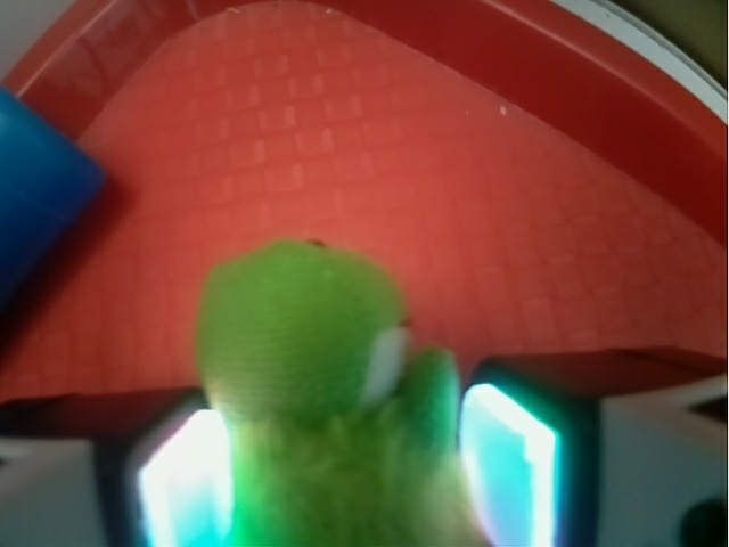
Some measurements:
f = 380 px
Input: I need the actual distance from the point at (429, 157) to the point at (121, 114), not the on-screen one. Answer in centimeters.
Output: Roughly 8.0 centimeters
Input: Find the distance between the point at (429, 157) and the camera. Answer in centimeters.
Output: Roughly 8.9 centimeters
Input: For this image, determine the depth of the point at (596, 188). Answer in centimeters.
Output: Roughly 8.6 centimeters
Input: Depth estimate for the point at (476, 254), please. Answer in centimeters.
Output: Roughly 8.3 centimeters
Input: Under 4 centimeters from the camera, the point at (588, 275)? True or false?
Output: False
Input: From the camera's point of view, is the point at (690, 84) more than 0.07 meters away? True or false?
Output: True
